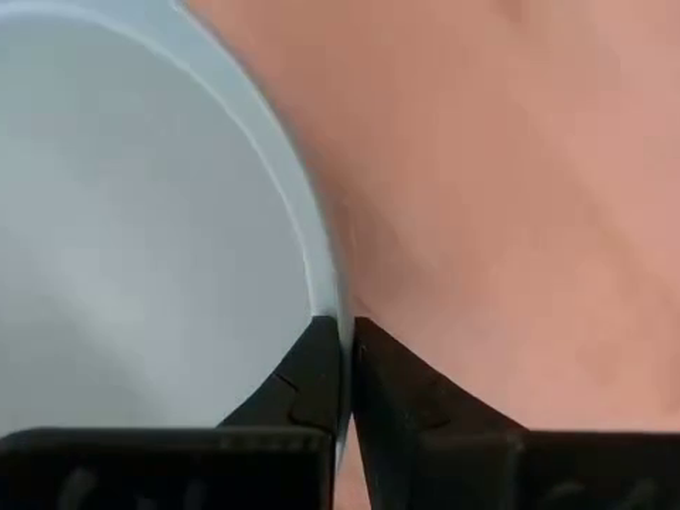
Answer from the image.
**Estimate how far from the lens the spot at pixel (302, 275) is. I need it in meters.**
0.118 m

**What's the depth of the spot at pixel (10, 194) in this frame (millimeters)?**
138 mm

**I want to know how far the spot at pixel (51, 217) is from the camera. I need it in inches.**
5.4 in

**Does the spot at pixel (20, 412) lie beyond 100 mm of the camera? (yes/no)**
yes

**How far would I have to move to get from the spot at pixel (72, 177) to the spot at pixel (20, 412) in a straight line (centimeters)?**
8.3 cm

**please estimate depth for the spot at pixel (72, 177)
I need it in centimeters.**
13.4 cm

